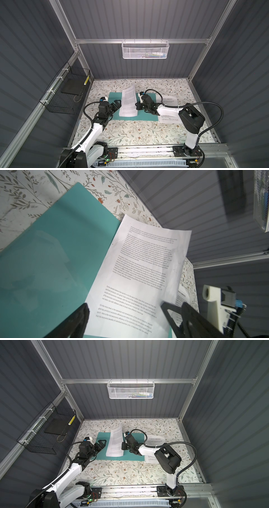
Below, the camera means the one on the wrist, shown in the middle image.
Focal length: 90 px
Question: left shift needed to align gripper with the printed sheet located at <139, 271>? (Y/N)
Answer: N.

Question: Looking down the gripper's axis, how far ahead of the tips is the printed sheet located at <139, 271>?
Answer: Approximately 15.2 cm.

